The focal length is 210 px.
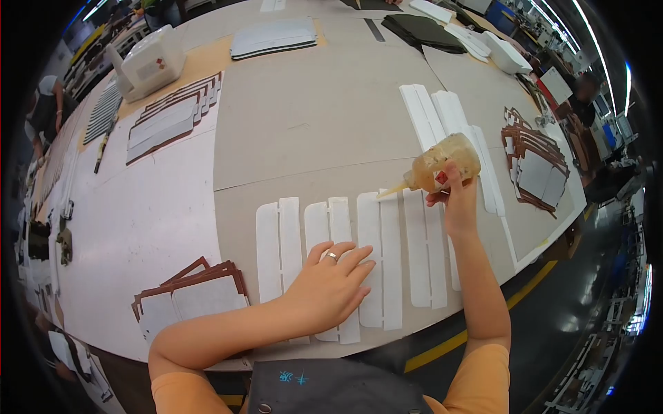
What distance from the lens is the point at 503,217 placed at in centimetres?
36.8

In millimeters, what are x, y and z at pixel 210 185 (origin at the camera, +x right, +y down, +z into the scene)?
(-220, -51, 325)

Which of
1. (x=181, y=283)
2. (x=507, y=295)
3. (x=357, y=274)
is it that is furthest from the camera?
(x=507, y=295)

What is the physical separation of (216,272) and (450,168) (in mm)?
366

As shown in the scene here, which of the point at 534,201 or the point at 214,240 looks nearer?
the point at 214,240

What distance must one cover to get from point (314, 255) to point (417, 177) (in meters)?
0.175

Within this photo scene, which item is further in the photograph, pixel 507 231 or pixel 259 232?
pixel 507 231

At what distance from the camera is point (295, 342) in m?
0.273

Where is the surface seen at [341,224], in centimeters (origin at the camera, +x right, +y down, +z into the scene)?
(0.8, 1.5, 32.7)

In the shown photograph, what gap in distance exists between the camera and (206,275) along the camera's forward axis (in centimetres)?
27.8

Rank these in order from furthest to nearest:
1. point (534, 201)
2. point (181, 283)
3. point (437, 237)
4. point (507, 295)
point (507, 295) > point (534, 201) > point (437, 237) > point (181, 283)

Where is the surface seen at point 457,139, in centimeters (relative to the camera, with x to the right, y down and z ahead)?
(16.4, -10.2, 24.0)

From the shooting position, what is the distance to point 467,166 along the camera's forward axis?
0.240m

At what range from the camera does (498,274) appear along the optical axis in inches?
13.06

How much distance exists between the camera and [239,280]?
0.286m

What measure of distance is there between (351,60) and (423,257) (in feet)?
1.547

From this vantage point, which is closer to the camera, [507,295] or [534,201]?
[534,201]

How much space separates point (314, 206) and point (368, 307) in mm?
176

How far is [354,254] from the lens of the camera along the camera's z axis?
255mm

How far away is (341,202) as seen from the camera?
13.18 inches

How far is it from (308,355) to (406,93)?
54.4 centimetres

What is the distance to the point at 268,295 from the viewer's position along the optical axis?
0.291 metres

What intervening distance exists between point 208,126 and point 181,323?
1.199ft
